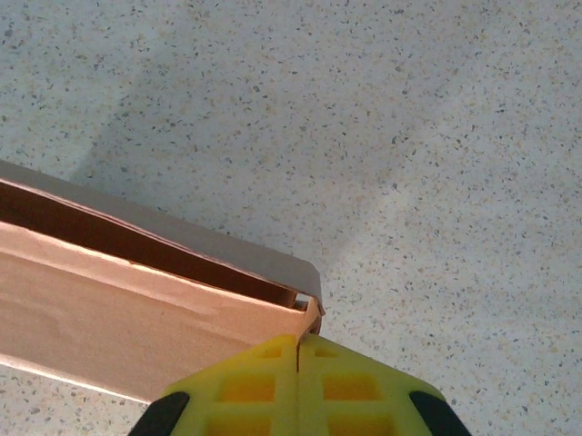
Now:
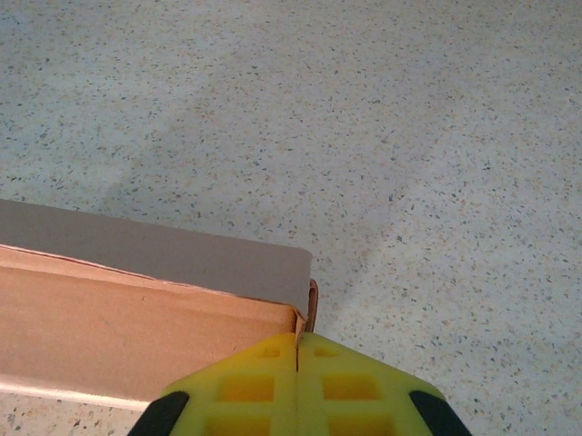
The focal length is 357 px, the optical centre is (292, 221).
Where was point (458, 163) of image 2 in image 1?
[472, 103]
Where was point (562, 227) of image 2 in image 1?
[554, 183]
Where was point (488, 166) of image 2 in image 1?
[503, 108]
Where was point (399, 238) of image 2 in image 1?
[395, 185]
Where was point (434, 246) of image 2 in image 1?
[426, 196]
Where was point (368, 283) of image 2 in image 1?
[358, 230]
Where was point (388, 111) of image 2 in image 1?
[410, 26]
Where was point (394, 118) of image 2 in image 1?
[415, 37]
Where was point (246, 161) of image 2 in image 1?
[246, 85]
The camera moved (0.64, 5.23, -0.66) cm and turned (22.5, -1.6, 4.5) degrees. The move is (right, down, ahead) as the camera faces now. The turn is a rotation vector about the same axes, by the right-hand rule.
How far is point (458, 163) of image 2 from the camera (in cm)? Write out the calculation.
Match in image 1: (472, 103)
Lens distortion: small
With the camera's turn undone = (472, 103) rotated by (-22.5, 1.6, -4.5) degrees = (470, 233)
Parallax in y = 233 − 163 = 70 px
Pixels from centre = 233 − 221 = 12 px
Depth = (focal length × move down − pixels from centre × move ahead) / parallax = (357 × 5.23 − 12 × (-0.66)) / 70 = (1867.11 − (-7.92)) / 70 = 1875.03 / 70 = 26.8 cm
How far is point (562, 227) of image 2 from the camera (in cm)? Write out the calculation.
Match in image 1: (554, 183)
Lens distortion: small
With the camera's turn undone = (554, 183) rotated by (-22.5, 1.6, -4.5) degrees = (578, 304)
Parallax in y = 304 − 227 = 77 px
Pixels from centre = 304 − 221 = 83 px
Depth = (focal length × move down − pixels from centre × move ahead) / parallax = (357 × 5.23 − 83 × (-0.66)) / 77 = (1867.11 − (-54.78)) / 77 = 1921.89 / 77 = 25.0 cm
